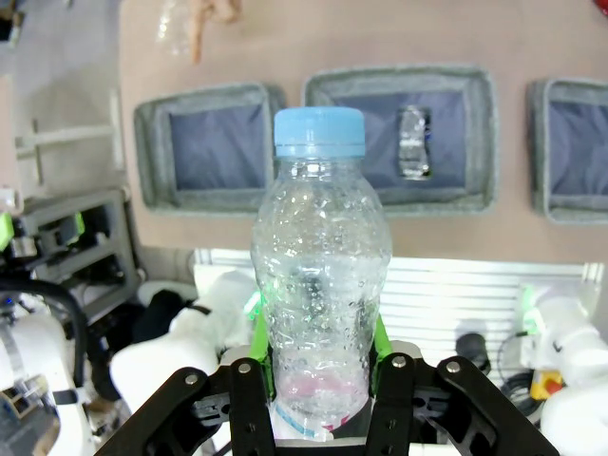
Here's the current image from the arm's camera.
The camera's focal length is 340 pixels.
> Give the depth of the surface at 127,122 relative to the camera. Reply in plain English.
Somewhere near 69.3 cm.
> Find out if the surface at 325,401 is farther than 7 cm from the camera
Yes
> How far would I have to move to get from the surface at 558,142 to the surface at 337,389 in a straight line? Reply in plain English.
57.5 cm
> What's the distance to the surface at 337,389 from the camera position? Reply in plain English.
The depth is 11.7 cm.
